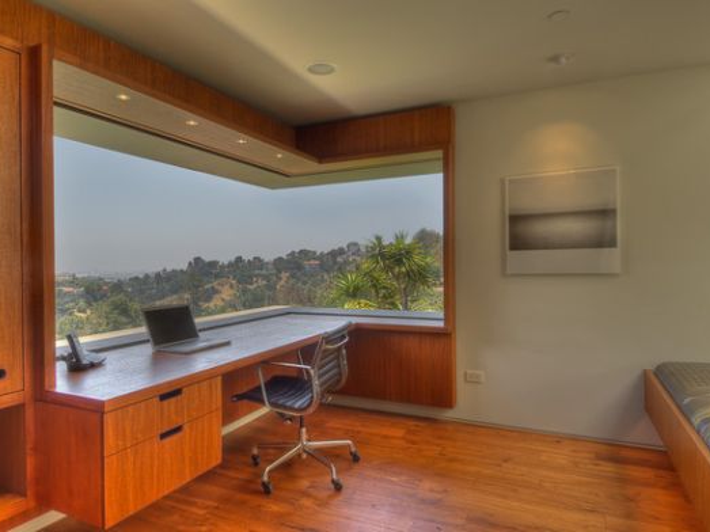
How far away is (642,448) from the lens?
3028mm

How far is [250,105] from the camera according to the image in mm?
3333

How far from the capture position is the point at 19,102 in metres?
1.75

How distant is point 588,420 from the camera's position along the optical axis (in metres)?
3.17

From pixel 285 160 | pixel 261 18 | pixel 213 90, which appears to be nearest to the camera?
pixel 261 18

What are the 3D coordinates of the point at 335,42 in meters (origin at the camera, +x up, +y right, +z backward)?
(1.24, -0.11, -2.45)

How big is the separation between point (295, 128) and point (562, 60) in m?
2.13

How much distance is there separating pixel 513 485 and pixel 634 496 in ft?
2.03

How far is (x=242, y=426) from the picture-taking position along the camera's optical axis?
3.38 meters

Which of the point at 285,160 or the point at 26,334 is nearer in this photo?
the point at 26,334

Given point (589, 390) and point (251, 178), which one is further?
point (251, 178)

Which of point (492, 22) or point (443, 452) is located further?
point (443, 452)

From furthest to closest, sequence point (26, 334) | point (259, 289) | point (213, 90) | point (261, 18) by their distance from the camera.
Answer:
point (259, 289), point (213, 90), point (261, 18), point (26, 334)

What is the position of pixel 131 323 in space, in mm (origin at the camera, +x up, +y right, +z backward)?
(-398, -1546, -2988)

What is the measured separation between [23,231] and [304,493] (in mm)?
1884

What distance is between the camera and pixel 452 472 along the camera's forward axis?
2673 mm

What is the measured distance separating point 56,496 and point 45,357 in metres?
0.57

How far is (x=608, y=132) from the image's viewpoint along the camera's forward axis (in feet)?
10.1

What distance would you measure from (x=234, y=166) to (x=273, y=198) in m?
0.82

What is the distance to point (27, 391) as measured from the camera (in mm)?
1780

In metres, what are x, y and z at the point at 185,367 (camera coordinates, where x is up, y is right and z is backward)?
(-0.51, -0.85, -2.18)

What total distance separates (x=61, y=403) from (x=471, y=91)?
123 inches

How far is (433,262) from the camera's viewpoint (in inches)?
153
